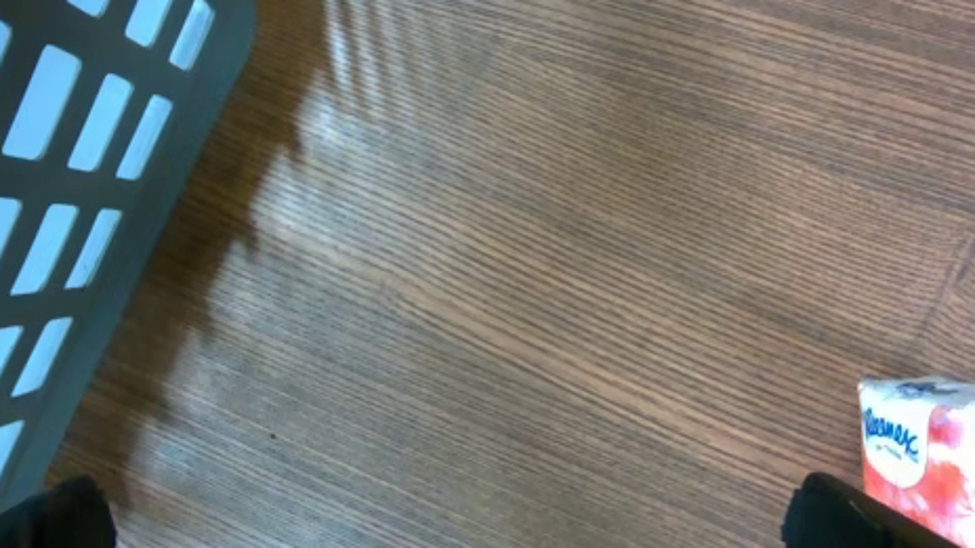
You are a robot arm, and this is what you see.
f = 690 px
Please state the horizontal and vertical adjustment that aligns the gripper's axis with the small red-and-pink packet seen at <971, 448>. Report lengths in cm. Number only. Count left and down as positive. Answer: -12.5, 3.7
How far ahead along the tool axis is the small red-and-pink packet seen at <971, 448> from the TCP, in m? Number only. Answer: 0.057
